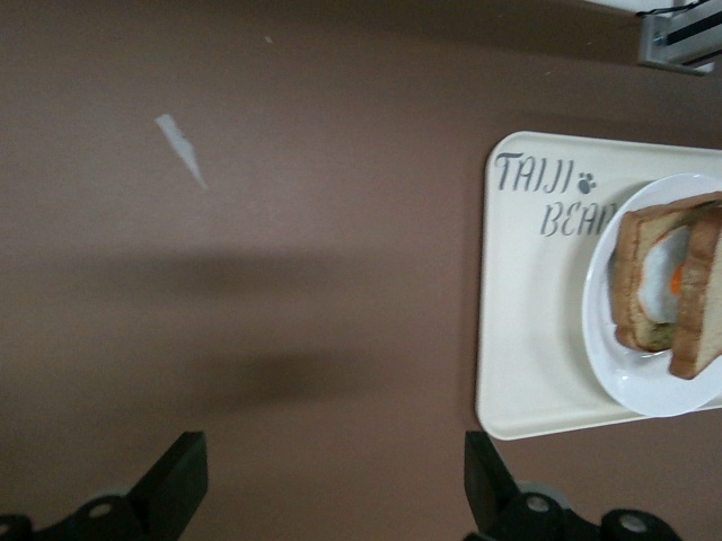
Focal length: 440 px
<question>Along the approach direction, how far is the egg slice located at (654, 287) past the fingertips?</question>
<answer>8.7 in</answer>
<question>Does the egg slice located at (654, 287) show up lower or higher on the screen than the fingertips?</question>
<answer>higher</answer>
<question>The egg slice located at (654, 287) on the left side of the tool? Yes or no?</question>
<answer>no</answer>
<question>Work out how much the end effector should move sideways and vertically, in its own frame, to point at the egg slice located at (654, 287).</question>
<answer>right by 10.4 in / up by 1.3 in</answer>
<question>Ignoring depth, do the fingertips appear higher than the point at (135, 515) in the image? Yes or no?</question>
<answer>yes</answer>
